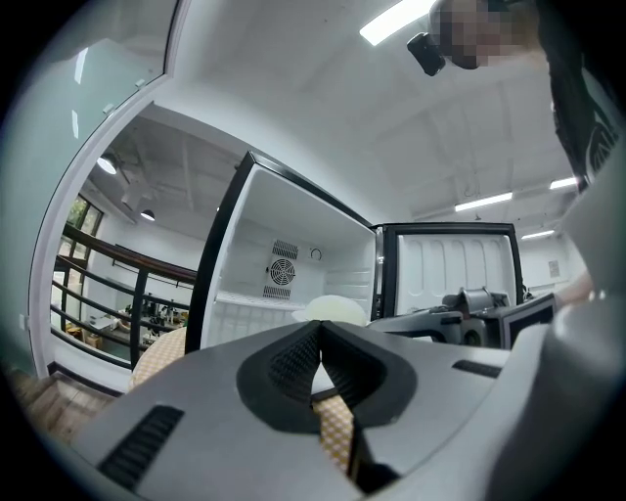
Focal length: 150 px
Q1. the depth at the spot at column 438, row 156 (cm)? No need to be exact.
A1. 210

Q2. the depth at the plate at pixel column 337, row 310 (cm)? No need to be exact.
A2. 19

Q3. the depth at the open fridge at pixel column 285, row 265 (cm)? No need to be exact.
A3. 46

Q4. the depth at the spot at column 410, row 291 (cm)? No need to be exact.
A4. 33

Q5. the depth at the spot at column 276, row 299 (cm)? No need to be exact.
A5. 43

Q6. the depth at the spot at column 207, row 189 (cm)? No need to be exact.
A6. 267

